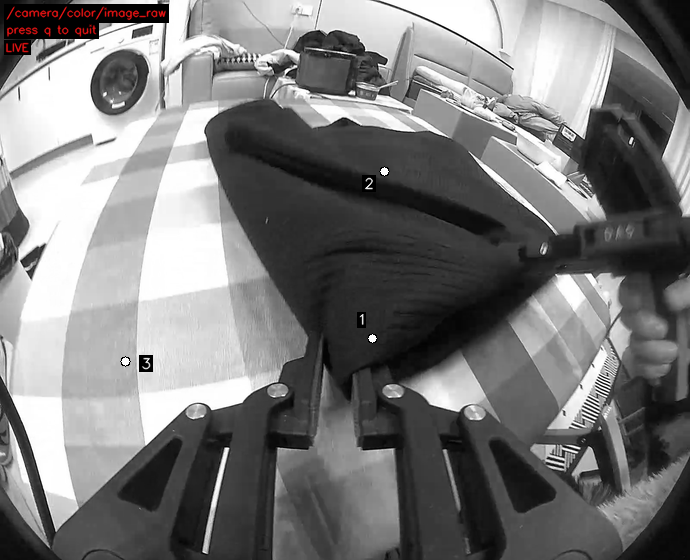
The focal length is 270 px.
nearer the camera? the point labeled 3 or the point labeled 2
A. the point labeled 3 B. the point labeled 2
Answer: A. the point labeled 3
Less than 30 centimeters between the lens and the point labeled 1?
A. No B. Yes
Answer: B. Yes
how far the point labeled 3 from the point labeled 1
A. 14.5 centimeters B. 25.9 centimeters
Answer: A. 14.5 centimeters
